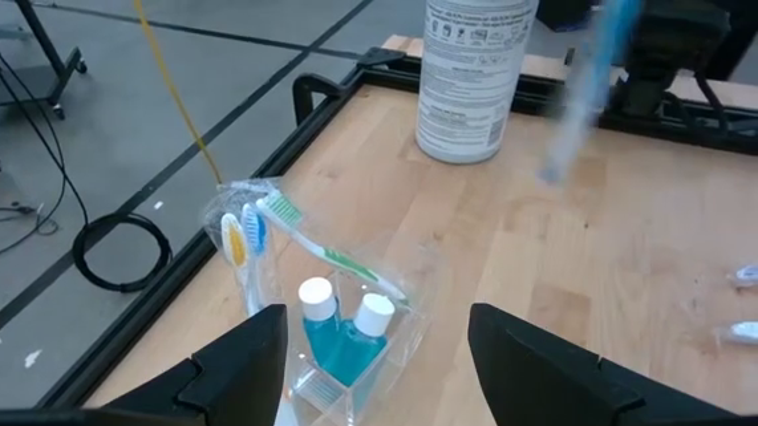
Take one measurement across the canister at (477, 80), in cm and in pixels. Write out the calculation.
Actual size ≈ 10.1 cm
Edge pixels: (420, 76), (516, 83)
Size in pixels = √((516 − 420)² + (83 − 76)²) = 96 px
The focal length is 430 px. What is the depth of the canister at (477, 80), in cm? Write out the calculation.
Depth = focal length × actual size ÷ size in pixels = 430 × 10.1 ÷ 96 = 45.2 cm
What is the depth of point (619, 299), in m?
0.372
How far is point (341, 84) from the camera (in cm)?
62.0
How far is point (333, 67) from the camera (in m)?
2.498
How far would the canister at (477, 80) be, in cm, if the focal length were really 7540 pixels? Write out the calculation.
Depth = focal length × actual size ÷ size in pixels = 7540 × 10.1 ÷ 96 = 793.3 cm
